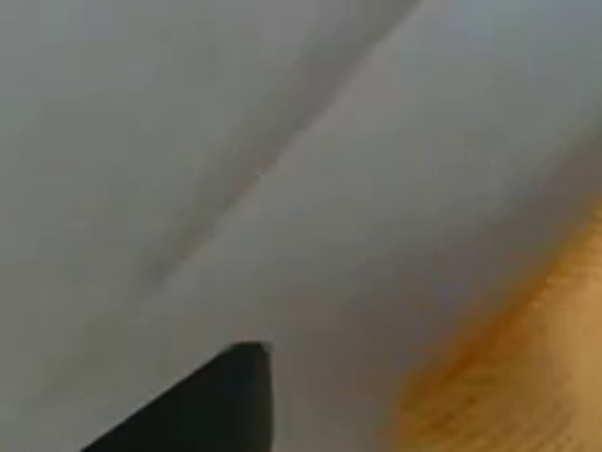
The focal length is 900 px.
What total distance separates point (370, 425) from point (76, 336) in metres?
0.04

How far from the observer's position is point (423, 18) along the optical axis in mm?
139

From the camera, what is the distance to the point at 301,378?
125 mm

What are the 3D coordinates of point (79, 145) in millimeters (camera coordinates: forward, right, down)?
(128, -30, -11)

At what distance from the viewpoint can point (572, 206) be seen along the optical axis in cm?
13.6

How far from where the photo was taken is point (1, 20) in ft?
0.43

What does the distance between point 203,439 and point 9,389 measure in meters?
0.05

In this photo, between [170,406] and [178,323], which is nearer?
[170,406]

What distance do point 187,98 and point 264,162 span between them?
14mm

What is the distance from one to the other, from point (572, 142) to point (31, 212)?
8.0 centimetres

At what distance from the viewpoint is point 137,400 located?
0.12 meters

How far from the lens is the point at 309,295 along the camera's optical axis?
128 mm

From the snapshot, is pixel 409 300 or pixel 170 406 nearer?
pixel 170 406

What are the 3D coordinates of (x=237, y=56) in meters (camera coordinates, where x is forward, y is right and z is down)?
(0.134, -0.009, -0.025)

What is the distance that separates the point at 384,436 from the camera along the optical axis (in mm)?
125

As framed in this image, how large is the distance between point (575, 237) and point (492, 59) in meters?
0.03

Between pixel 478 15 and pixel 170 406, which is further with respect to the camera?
pixel 478 15

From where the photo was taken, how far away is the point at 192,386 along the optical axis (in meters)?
0.09

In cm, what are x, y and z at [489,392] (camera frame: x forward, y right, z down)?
(12.0, 2.6, 2.2)

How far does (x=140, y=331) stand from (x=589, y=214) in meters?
0.07

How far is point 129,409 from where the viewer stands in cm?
12.2
